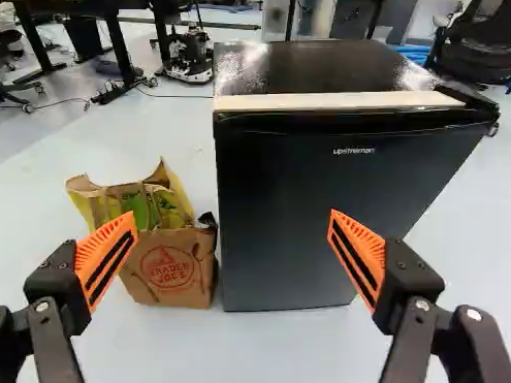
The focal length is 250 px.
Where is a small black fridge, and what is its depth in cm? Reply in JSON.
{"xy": [326, 125], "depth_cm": 38.5}
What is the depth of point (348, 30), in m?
2.84
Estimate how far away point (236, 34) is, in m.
3.72
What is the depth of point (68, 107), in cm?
203.4
